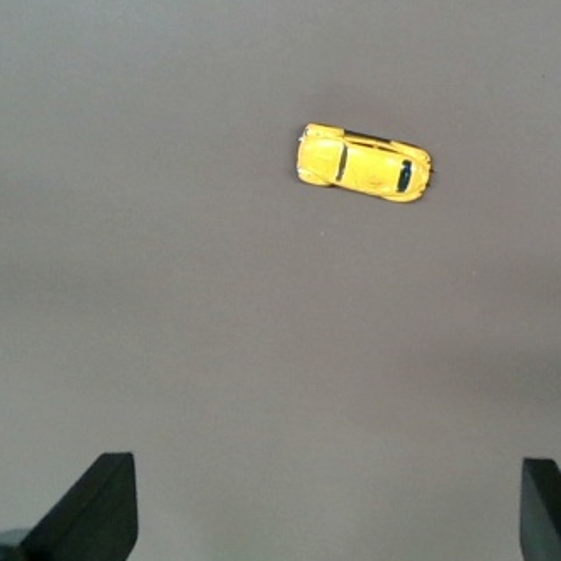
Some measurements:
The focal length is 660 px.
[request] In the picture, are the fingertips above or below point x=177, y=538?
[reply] Above.
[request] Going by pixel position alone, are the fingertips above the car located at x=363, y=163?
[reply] No.
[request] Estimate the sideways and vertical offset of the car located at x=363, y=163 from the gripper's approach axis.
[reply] Right: 0.4 cm; up: 7.3 cm.
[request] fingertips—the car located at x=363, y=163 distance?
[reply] Approximately 36.0 cm.
